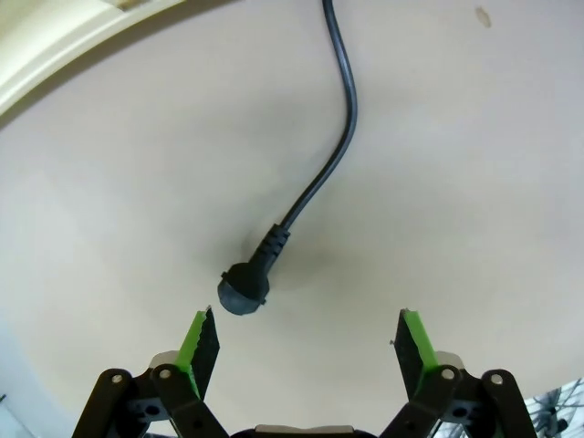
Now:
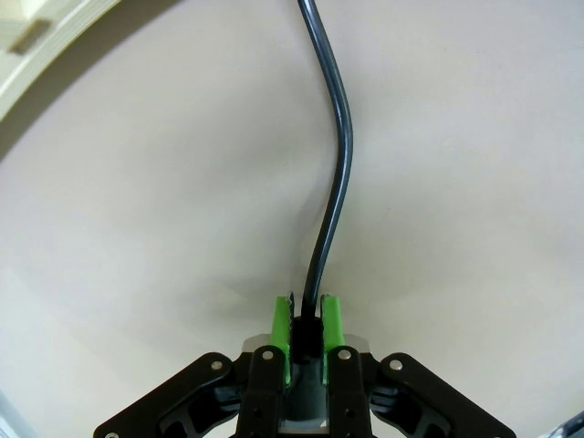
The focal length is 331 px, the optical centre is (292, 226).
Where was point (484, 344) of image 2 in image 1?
[411, 301]
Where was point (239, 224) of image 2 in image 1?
[244, 165]
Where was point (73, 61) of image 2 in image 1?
[147, 24]
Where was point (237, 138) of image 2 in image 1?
[256, 105]
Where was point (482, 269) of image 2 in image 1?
[413, 236]
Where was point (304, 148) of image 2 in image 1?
[300, 121]
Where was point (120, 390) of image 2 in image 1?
[113, 291]
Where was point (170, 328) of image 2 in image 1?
[172, 237]
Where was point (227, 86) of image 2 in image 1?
[257, 69]
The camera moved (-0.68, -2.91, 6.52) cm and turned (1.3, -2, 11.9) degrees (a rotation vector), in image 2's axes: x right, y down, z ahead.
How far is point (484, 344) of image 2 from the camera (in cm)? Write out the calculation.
Same point in image 1: (411, 301)
Lens distortion: too large to triangulate
Depth by eye: about 16.7 cm
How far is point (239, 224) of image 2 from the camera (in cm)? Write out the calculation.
Same point in image 1: (244, 165)
Lens distortion: small
Corrected for the turn = (244, 165) rotated by (-1.3, 2, -11.9) degrees = (245, 183)
Shift in y = 183 - 224 = -41 px
Pixels from centre = 183 - 226 = -43 px
Depth = (focal length * move down - pixels from centre * move ahead) / shift = (331 * (-2.91) - (-43) * 6.52) / (-41) = (-963.21 - (-280.36)) / (-41) = -682.85 / (-41) = 16.7 cm
